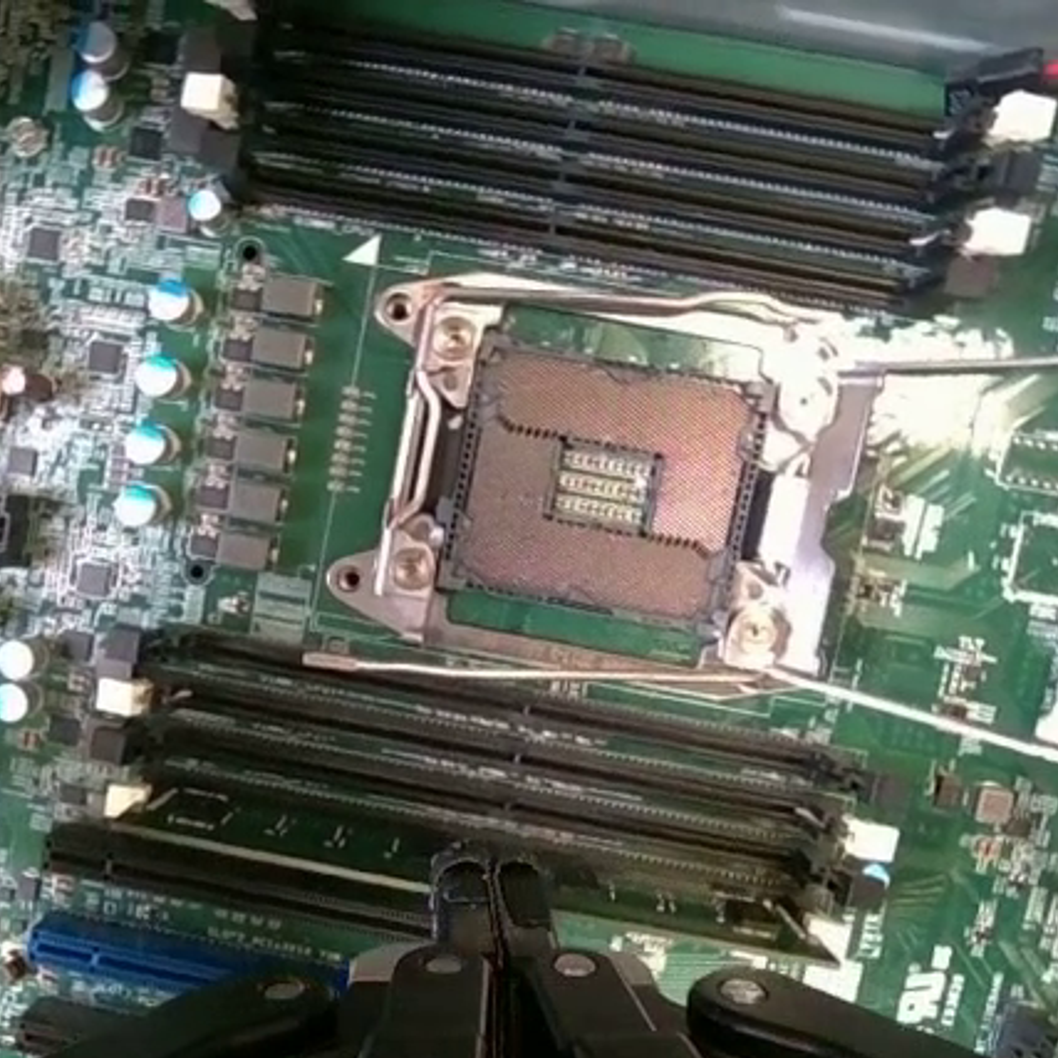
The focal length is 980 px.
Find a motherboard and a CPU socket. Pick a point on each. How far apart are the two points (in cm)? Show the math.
Motherboard: pixel (437, 457), depth: about 19.8 cm
CPU socket: pixel (647, 494), depth: about 19.6 cm
Difference in the image plane: about 4.3 cm
Depth difference = 19.8 - 19.6 = 0.2 cm
Straight-line distance = sqrt(difference in the image plane^2 + depth difference^2) = sqrt(4.3^2 + 0.2^2) = 4.3 cm
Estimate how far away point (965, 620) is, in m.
0.196
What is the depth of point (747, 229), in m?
0.189
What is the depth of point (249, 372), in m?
0.200
